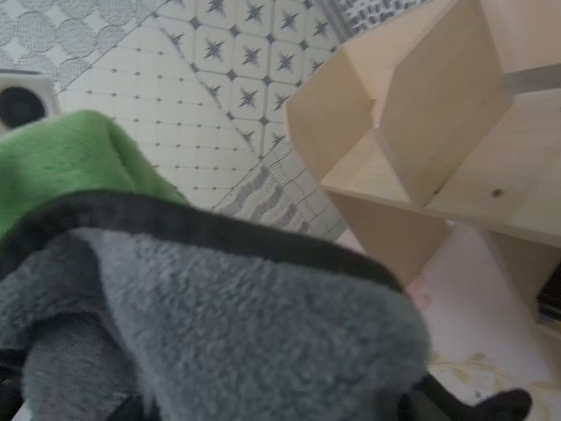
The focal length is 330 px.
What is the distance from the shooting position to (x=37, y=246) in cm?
7.5

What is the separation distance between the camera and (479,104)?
1.057 ft

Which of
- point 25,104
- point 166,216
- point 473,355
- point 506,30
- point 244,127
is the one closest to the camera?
point 166,216

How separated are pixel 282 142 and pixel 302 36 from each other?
0.23 meters

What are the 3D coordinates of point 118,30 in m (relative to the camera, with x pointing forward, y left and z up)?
(0.646, 0.315, 0.324)

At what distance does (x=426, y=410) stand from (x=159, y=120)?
0.72 metres

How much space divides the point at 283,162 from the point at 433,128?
20.63 inches

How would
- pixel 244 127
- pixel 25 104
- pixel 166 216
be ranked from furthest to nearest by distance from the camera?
pixel 244 127 → pixel 25 104 → pixel 166 216

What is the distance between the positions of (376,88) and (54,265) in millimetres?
486

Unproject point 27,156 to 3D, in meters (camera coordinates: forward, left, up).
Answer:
(0.083, 0.064, 0.013)

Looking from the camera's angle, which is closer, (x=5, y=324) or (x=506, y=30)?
(x=5, y=324)

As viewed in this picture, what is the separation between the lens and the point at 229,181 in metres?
0.78

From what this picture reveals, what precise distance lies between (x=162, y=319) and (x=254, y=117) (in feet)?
2.47

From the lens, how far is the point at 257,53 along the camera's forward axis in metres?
0.77

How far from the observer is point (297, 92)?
464mm

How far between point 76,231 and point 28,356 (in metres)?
0.04

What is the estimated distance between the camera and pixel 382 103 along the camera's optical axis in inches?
11.15

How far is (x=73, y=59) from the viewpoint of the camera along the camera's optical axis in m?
0.62

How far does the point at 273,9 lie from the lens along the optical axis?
767 millimetres

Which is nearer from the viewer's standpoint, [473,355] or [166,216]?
[166,216]

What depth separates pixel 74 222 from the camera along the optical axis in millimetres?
73

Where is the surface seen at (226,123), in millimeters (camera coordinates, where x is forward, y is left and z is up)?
(760, 124, 184)
